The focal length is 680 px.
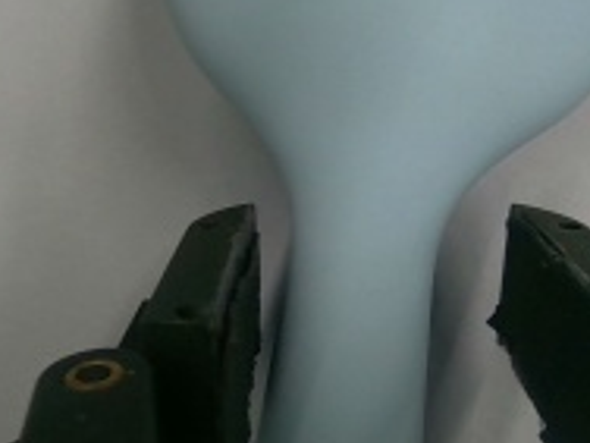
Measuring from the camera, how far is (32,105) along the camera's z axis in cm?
12.7

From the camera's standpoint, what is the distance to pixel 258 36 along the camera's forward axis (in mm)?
84

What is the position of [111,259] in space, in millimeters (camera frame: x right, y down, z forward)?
(-33, 7, 123)

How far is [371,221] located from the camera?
83 millimetres

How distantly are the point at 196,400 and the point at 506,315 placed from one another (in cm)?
4.5

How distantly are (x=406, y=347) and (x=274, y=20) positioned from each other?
43 millimetres

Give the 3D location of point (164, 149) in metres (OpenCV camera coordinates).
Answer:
(-0.024, -0.013, 0.125)

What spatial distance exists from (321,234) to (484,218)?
0.05 metres

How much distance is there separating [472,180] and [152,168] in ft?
0.20

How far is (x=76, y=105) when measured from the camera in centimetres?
12.7

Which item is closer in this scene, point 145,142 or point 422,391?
point 422,391

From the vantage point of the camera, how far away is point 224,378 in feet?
0.24

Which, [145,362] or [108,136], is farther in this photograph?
[108,136]

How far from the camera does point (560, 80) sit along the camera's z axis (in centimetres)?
8.3

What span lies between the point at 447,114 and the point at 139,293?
0.07 meters

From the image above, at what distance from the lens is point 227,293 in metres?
0.08

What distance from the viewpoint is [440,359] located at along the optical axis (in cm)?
11.7

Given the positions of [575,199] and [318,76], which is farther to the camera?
[575,199]

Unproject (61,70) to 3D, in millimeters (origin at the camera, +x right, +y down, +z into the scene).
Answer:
(-43, -28, 128)

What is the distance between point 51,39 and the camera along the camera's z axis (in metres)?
0.13

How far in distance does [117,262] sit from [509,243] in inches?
2.71
